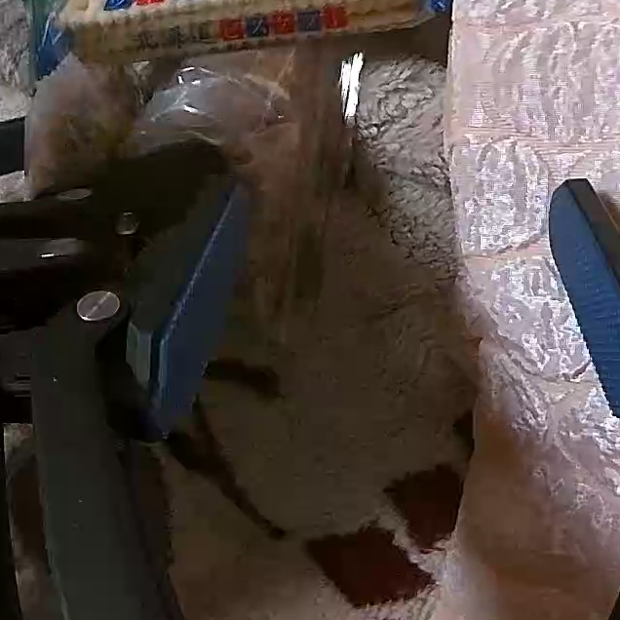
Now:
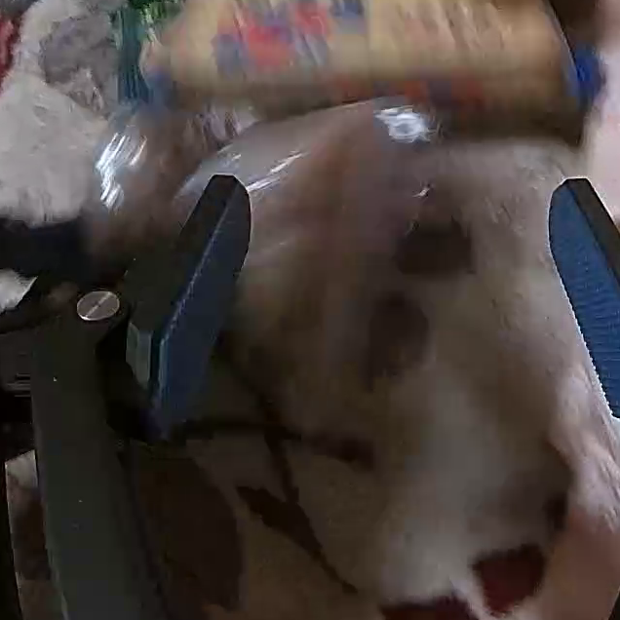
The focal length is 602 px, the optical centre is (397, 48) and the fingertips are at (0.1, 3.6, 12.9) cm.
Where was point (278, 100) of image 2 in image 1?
[167, 48]
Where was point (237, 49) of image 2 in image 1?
[127, 5]
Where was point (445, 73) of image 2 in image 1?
[313, 6]
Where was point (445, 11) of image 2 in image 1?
out of view
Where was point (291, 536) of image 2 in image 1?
[211, 478]
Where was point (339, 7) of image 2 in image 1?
out of view
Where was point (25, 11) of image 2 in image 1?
out of view
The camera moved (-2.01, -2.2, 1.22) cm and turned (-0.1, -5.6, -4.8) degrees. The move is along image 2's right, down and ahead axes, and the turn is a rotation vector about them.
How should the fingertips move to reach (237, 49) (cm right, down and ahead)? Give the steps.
Same point in image 1: (127, 5)
Lens distortion: too large to triangulate
Depth ≈ 15.3 cm
Right of the camera = (x - centre x) × depth / focal length = (237 - 397) × 15.3 / 602 = -4.1 cm
Down from the camera = (y - centre y) × depth / focal length = (49 - 48) × 15.3 / 602 = 0.0 cm
From the fingertips = (right, down, depth) - fingertips = (-4.1, 0.0, 15.3) - (0.1, 3.6, 12.9) = (-4.2, -3.6, 2.4) cm
Would the fingertips close on that exact spot? no
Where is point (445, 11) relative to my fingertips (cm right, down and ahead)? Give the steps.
Same point in image 1: out of view, so can't triangulate
Depth ≈ 16.3 cm
Right of the camera = (x - centre x) × depth / focal length = (445 - 397) × 16.3 / 602 = 1.3 cm
Down from the camera = (y - centre y) × depth / focal length = (11 - 48) × 16.3 / 602 = -1.0 cm
From the fingertips = (right, down, depth) - fingertips = (1.3, -1.0, 16.3) - (0.1, 3.6, 12.9) = (1.2, -4.6, 3.4) cm
Would the fingertips close on that exact spot? no
